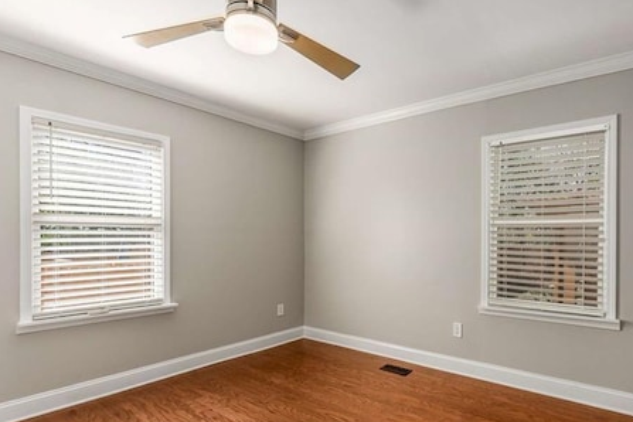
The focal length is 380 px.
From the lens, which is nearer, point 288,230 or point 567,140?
point 567,140

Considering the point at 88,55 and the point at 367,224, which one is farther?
the point at 367,224

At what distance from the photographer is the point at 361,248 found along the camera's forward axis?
4090mm

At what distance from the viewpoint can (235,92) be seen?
3594 millimetres

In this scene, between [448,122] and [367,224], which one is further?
[367,224]

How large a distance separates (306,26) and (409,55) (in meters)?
0.76

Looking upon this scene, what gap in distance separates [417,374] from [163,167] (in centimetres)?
286

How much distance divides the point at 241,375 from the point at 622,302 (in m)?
3.09

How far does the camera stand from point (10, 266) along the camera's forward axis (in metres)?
2.79

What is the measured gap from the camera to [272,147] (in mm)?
4415

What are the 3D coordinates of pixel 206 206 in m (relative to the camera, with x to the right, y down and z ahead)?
(-1.01, -0.03, 3.81)

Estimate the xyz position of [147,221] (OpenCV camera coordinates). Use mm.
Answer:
(-1366, 104, 3412)

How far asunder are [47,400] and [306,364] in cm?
192

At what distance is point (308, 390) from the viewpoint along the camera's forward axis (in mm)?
3006

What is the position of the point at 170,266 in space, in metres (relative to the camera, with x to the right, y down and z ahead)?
(-1.24, 0.50, 3.53)

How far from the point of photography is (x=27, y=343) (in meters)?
2.81

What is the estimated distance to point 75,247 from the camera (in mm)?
3050

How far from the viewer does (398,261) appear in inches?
147

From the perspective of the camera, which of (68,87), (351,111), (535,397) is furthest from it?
(351,111)

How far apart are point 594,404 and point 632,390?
0.91ft

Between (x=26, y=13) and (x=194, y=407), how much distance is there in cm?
265

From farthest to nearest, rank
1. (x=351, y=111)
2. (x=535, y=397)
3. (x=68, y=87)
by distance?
(x=351, y=111), (x=68, y=87), (x=535, y=397)

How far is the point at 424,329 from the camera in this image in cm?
347
